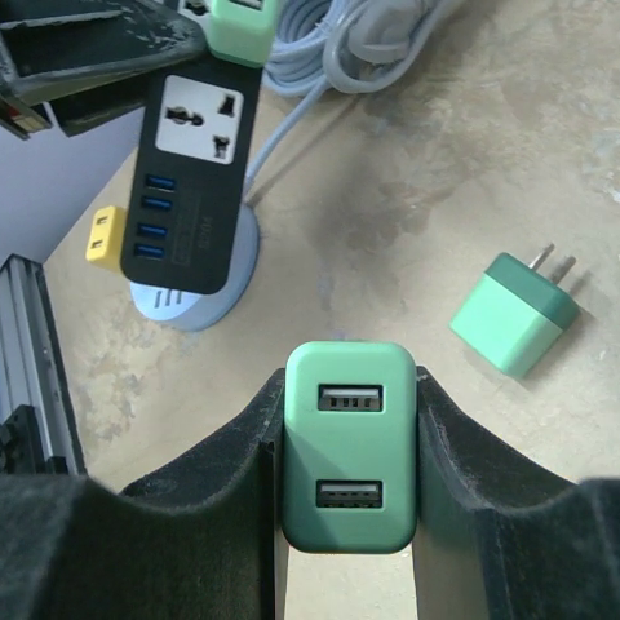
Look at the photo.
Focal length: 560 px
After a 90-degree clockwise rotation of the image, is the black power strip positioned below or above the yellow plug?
below

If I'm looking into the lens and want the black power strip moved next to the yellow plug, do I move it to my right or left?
right

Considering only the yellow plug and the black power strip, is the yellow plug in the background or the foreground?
the background

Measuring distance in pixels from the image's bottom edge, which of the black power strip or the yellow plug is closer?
the yellow plug

